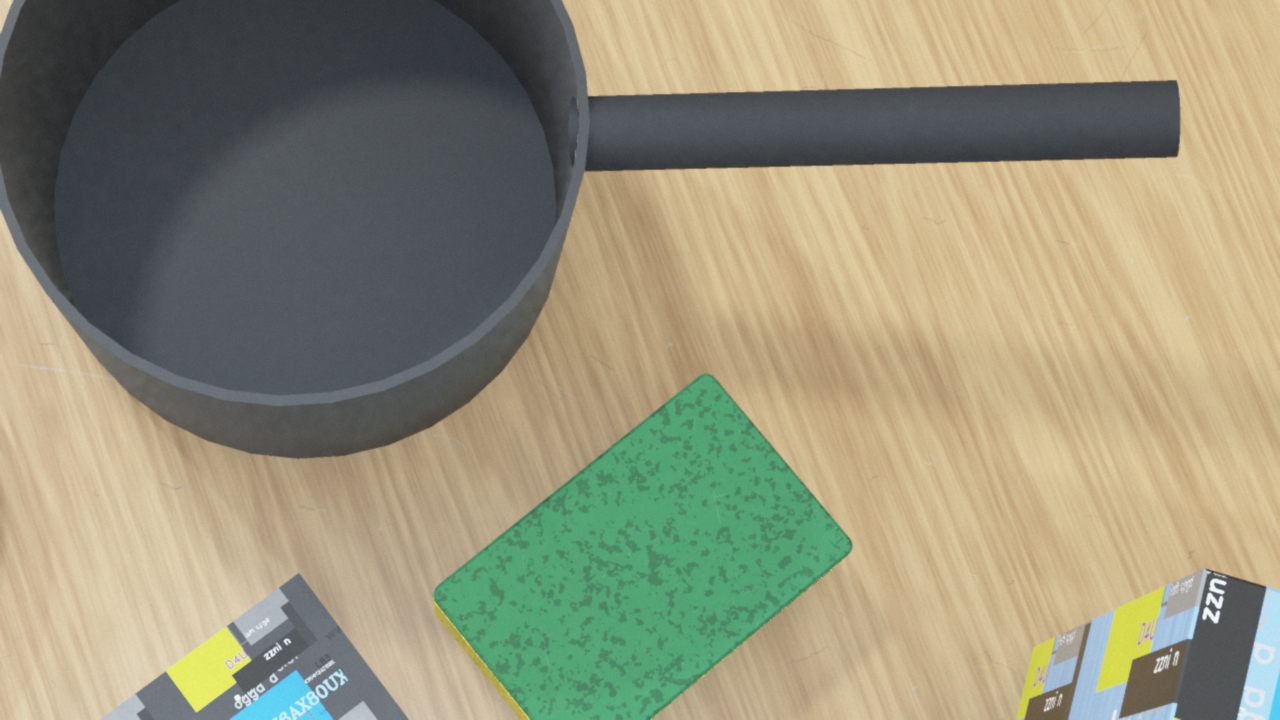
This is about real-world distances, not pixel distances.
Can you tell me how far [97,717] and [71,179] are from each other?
17.0 cm

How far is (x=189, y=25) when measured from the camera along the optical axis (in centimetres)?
80.8

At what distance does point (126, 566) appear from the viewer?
0.772 m

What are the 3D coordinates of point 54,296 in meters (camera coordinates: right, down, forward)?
(-0.162, -0.018, 0.693)

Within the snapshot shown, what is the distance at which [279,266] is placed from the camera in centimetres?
79.3

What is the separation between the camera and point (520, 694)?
0.736m

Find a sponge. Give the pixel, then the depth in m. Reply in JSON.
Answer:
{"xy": [642, 567], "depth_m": 0.747}

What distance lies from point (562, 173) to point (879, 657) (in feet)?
0.593

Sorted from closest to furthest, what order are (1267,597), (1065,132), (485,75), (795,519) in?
(1267,597), (1065,132), (795,519), (485,75)

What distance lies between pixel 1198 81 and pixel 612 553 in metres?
0.261

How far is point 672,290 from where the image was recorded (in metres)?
0.805

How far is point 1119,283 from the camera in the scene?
81.7 cm

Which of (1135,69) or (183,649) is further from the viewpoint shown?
(1135,69)

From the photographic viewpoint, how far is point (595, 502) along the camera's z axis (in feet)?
2.460

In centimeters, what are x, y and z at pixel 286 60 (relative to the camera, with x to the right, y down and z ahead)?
(-11.4, -9.7, 80.8)

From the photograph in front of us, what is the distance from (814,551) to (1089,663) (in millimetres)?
92

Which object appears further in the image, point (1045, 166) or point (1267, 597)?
point (1045, 166)

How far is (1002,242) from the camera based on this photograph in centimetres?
81.7
